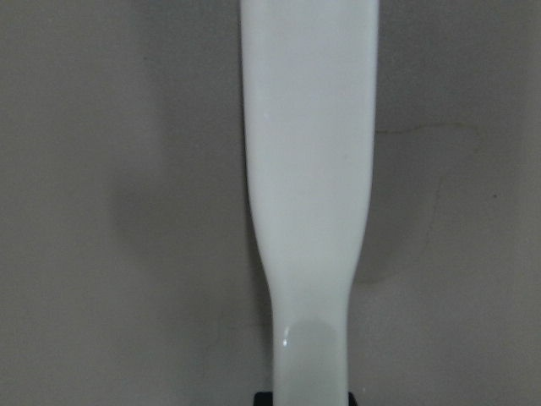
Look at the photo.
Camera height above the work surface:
0.174m.
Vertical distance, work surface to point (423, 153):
0.000m.
